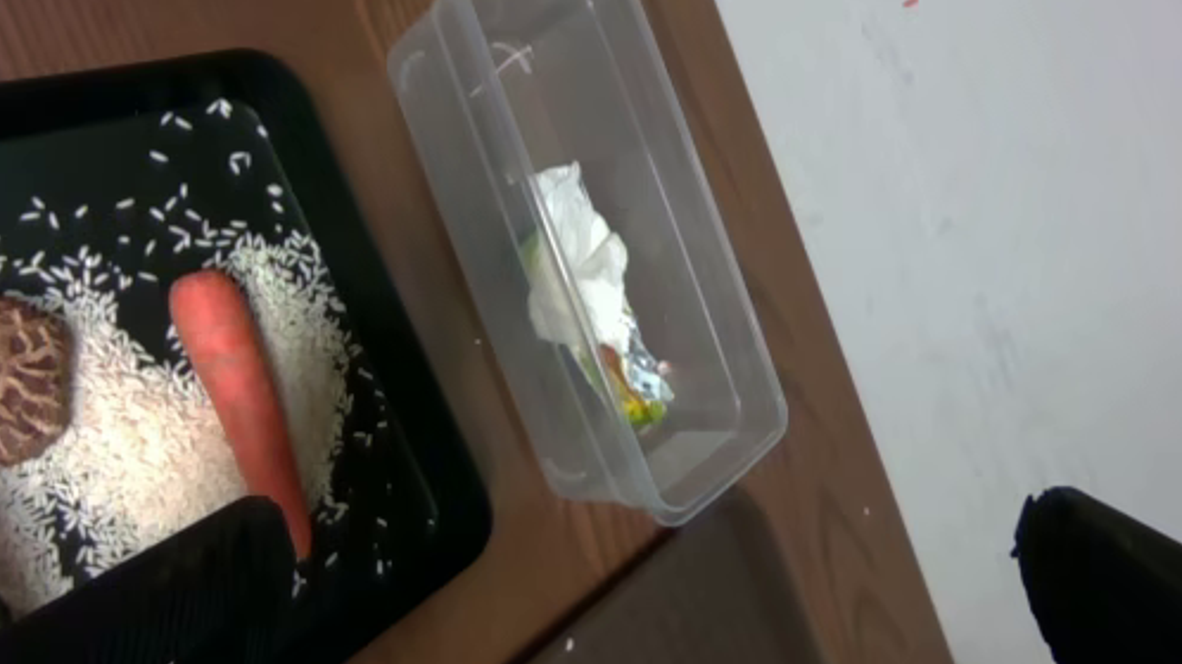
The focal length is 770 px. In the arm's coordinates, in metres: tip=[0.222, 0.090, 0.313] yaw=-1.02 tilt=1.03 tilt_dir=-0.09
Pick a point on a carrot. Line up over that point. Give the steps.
Carrot: at (207, 304)
Where the gripper would land: (96, 499)
Error right in the image ≈ 0.021 m
Error up in the image ≈ 0.082 m
Image right, in the arm's axes = (cos(yaw), sin(yaw)) = (cos(-1.02), sin(-1.02)) = (0.523, -0.852)
Image up, in the arm's axes = (-sin(yaw), cos(yaw)) = (0.852, 0.523)
Move = error right * image right + error up * image up = 0.021 * (0.523, -0.852) + 0.082 * (0.852, 0.523) = (0.081, 0.025) m
New position = tip + move = (0.222, 0.090) + (0.081, 0.025) = (0.303, 0.115) m
Length of the move = sqrt(0.081^2 + 0.025^2) = 0.085 m
Lined up to begin with (within 0.02 m)? 0.085 >= 0.02, so no
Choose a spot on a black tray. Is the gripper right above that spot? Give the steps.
Black tray: at (1, 143)
Where the gripper would land: (96, 499)
Error right in the image ≈ -0.059 m
Error up in the image ≈ 0.141 m
Image right, in the arm's axes = (cos(yaw), sin(yaw)) = (cos(-1.02), sin(-1.02)) = (0.523, -0.852)
Image up, in the arm's axes = (-sin(yaw), cos(yaw)) = (0.852, 0.523)
Move = error right * image right + error up * image up = -0.059 * (0.523, -0.852) + 0.141 * (0.852, 0.523) = (0.089, 0.124) m
New position = tip + move = (0.222, 0.090) + (0.089, 0.124) = (0.311, 0.214) m
Length of the move = sqrt(0.089^2 + 0.124^2) = 0.153 m
Lined up (within 0.02 m)? 0.153 >= 0.02, so no
